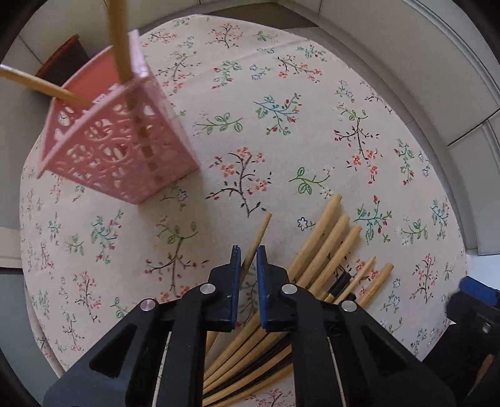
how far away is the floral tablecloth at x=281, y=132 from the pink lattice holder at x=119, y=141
About 12.8 cm.
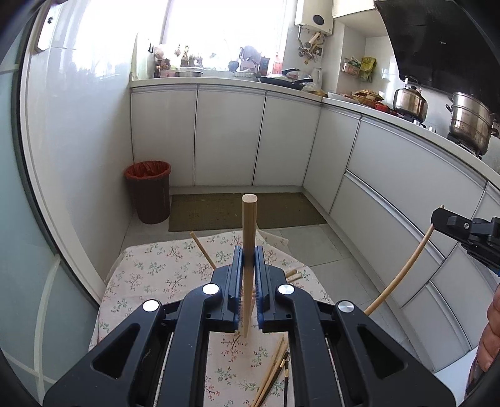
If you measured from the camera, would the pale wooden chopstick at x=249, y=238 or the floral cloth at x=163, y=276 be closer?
The pale wooden chopstick is closest.
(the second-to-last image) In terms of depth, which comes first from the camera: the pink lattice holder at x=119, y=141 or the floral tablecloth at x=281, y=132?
The pink lattice holder, by the look of it.
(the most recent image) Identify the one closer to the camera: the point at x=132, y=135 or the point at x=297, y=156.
The point at x=132, y=135 is the nearer one.
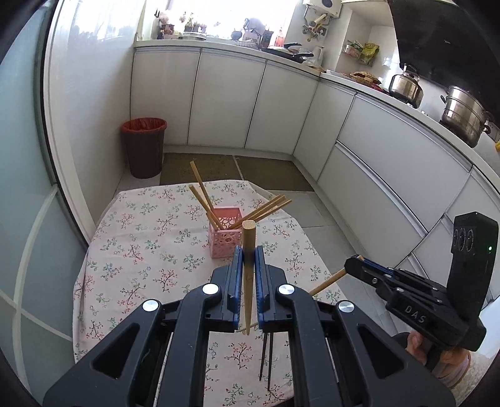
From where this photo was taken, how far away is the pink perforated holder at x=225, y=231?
Maybe 38.5 cm.
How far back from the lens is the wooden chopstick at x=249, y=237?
Looks like 11.0 cm.
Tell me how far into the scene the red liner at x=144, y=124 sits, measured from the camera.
It's about 95.6 cm away.
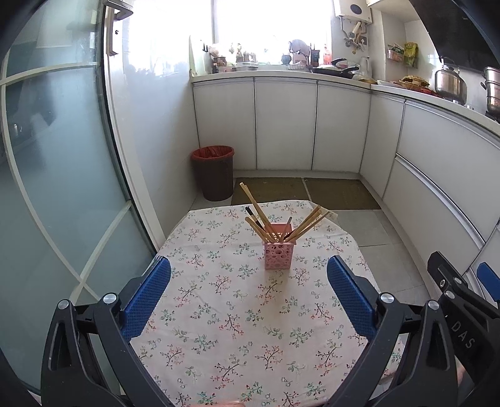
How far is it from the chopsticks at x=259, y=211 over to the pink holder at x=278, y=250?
Around 10.4 cm.
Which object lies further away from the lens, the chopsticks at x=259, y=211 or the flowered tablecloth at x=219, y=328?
The chopsticks lie farther out.
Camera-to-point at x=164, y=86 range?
Roughly 72.1 cm from the viewpoint.
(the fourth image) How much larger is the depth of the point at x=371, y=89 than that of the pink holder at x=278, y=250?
Approximately 48.3 cm.
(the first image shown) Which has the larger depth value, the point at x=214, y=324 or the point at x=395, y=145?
Probably the point at x=395, y=145.
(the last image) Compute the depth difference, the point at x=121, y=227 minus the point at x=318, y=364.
About 13.8 cm further away.
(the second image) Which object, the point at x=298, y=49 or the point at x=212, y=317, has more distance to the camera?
The point at x=298, y=49.
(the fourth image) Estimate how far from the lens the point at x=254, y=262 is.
50.6 cm or so.
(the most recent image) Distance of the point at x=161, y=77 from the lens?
The camera is 67.5 cm from the point at x=161, y=77.
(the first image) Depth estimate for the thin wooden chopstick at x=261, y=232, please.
That's 14.1 cm.
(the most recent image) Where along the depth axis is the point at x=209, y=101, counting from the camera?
111.0 cm.
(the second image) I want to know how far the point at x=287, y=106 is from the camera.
Roughly 108.7 cm from the viewpoint.
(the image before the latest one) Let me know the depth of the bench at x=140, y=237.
That's 42.8 cm.
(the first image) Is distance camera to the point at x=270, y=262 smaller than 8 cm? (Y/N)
N
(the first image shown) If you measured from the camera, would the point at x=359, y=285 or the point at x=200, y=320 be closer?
The point at x=200, y=320 is the nearer one.
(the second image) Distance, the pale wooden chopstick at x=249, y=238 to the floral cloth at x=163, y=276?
It's about 46.1 cm.
